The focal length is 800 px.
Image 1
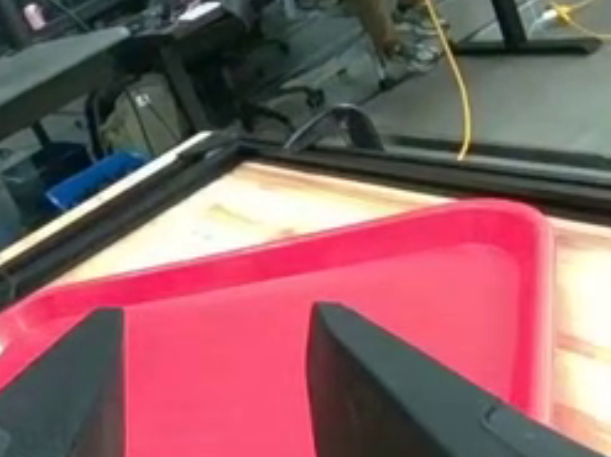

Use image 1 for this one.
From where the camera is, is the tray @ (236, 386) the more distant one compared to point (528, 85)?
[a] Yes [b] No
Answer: [b] No
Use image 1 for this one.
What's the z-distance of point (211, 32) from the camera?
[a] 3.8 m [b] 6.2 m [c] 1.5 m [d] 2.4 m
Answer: [d] 2.4 m
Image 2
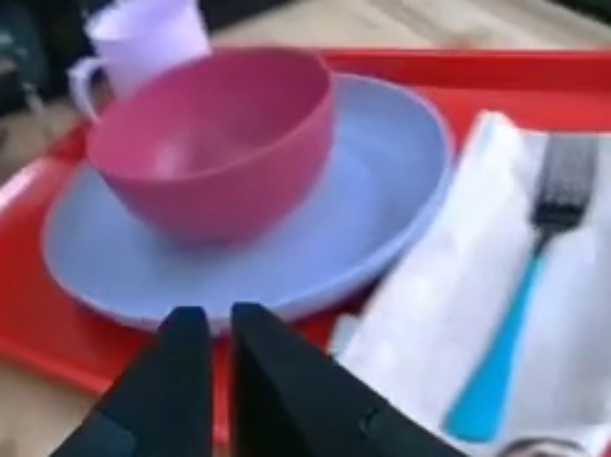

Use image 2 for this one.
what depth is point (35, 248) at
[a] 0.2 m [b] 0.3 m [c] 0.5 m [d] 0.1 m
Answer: [c] 0.5 m
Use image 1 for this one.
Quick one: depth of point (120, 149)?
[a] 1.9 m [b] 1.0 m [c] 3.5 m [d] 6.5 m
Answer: [c] 3.5 m
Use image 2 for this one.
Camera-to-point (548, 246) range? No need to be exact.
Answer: 0.4 m
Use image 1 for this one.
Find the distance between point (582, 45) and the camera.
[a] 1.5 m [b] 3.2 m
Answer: [b] 3.2 m
